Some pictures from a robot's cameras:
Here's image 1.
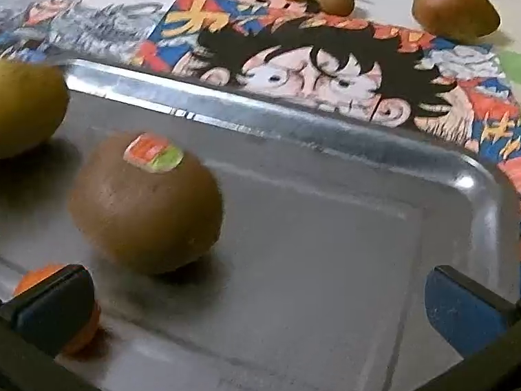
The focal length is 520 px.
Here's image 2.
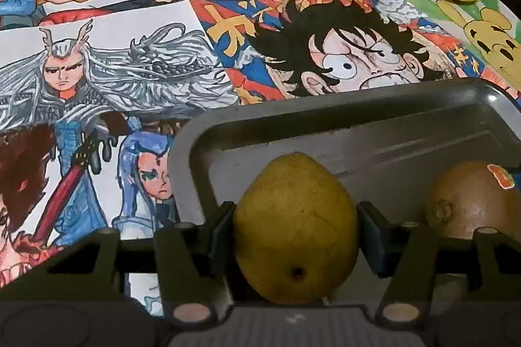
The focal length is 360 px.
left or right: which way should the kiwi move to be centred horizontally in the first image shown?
right
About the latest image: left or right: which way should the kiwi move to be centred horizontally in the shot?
left
